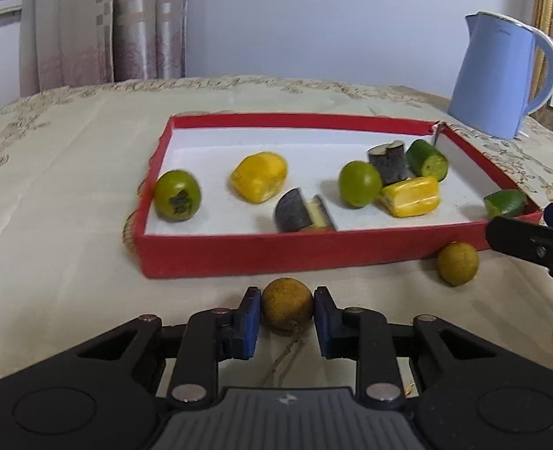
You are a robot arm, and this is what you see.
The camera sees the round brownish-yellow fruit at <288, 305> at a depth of 0.143 m.
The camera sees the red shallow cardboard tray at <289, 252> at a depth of 0.183 m.
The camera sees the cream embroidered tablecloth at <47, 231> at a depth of 0.206 m.
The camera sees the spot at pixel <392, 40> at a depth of 0.995 m.
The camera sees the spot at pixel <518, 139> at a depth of 0.510 m.
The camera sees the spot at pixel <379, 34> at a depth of 0.995 m.
